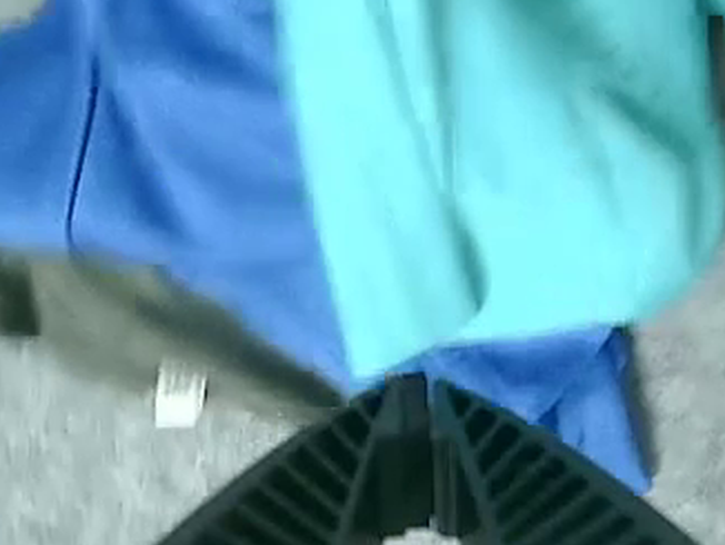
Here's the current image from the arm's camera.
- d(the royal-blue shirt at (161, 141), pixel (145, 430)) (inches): 4.8
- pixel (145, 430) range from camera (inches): 12.5
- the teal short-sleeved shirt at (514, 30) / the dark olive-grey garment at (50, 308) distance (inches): 6.1
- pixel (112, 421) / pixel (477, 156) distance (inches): 6.7
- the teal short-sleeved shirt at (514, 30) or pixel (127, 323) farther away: pixel (127, 323)
